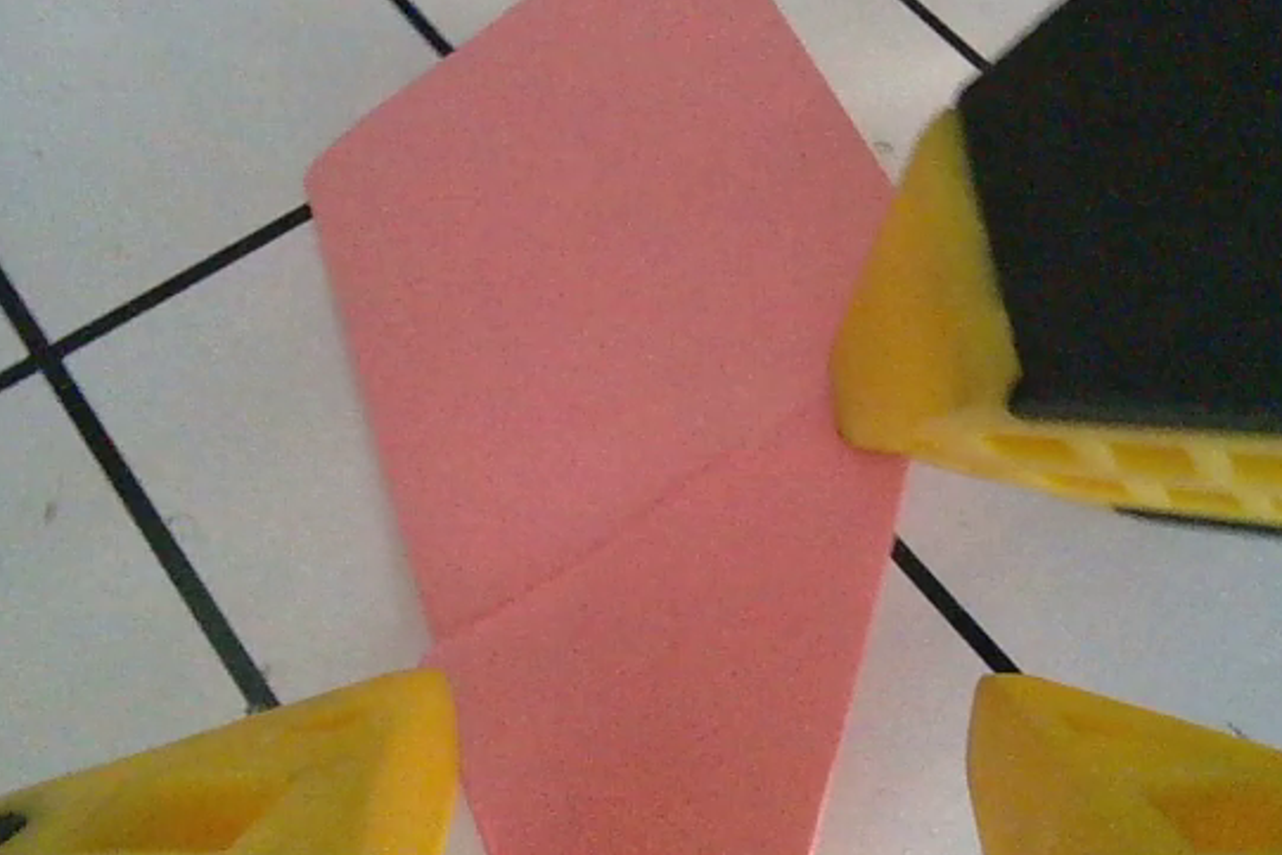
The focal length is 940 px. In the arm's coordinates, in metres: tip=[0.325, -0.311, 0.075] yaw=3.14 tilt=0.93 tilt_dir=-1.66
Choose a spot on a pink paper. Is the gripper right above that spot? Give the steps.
Pink paper: pixel (598, 230)
Going straight down, the gripper lands at: (685, 748)
Gap right in the image ≈ -0.014 m
Gap up in the image ≈ 0.082 m
Image right, in the arm's axes = (cos(yaw), sin(yaw)) = (cos(3.14), sin(3.14)) = (-1.000, 0.002)
Image up, in the arm's axes = (-sin(yaw), cos(yaw)) = (-0.002, -1.000)
Move = gap right × image right + gap up × image up = -0.014 × (-1.000, 0.002) + 0.082 × (-0.002, -1.000) = (0.014, -0.082) m
Goal = tip + move = (0.325, -0.311) + (0.014, -0.082) = (0.339, -0.393) m
Length of the move = √(0.014² + (-0.082)²) = 0.083 m
Lined up (within 0.02 m)? 0.083 ≥ 0.02, so no
